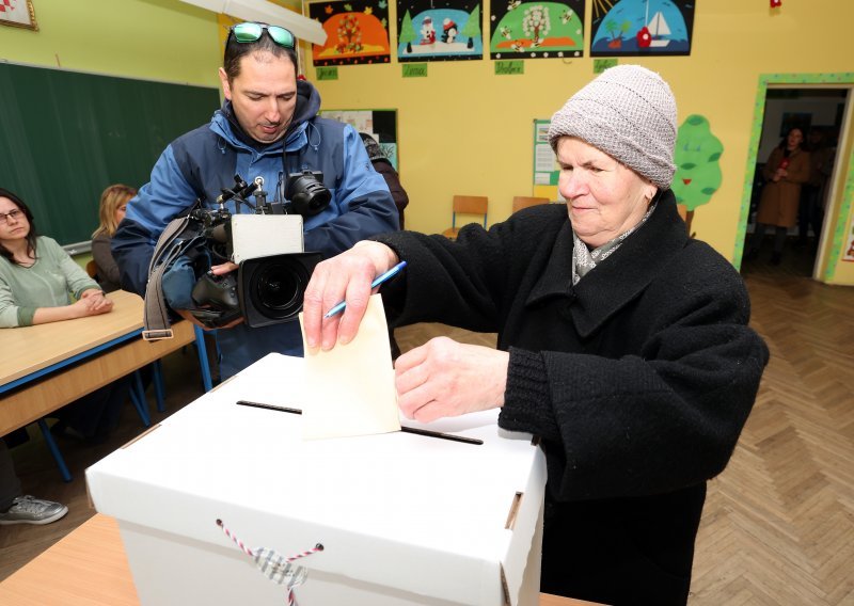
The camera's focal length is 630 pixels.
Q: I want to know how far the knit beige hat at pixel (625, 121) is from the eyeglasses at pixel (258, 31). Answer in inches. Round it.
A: 34
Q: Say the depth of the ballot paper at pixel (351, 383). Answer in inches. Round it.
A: 31
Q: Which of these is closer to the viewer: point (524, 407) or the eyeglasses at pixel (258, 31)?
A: point (524, 407)
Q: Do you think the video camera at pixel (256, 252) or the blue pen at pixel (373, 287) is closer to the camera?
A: blue pen
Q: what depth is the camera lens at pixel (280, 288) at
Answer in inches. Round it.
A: 46
